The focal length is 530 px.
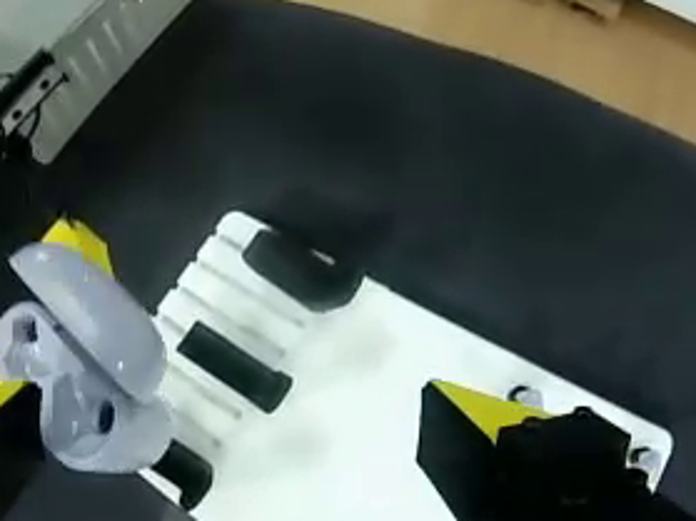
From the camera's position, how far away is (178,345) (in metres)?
0.283

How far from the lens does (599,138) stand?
1.055 feet

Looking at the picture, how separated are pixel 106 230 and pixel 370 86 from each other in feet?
0.681

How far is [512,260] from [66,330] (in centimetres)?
24.6

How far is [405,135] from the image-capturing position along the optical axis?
335mm

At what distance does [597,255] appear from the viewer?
29.1cm

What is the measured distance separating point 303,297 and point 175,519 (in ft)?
0.456

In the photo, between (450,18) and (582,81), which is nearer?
(582,81)

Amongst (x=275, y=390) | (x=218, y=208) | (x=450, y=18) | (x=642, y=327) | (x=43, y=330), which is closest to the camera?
(x=43, y=330)

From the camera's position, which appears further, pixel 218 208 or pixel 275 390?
pixel 218 208

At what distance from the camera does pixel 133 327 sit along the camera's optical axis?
10.2 cm

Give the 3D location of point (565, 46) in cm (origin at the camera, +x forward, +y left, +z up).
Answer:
(132.5, -64.2, 57.9)

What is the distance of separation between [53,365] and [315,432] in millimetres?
170

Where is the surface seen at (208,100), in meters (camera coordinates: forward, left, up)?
(0.363, 0.100, 0.117)

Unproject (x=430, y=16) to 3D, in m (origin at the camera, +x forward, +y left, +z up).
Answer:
(1.419, -0.264, 0.702)

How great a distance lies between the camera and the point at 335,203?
32.0cm

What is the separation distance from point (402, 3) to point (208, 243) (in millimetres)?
1400

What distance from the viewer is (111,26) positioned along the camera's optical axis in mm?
342

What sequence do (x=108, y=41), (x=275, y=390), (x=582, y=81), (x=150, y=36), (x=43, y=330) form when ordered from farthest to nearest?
(x=582, y=81), (x=150, y=36), (x=108, y=41), (x=275, y=390), (x=43, y=330)

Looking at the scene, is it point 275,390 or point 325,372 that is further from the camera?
point 325,372

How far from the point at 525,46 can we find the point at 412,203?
1.254 m

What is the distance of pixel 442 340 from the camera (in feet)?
0.899

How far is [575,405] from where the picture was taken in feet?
0.827
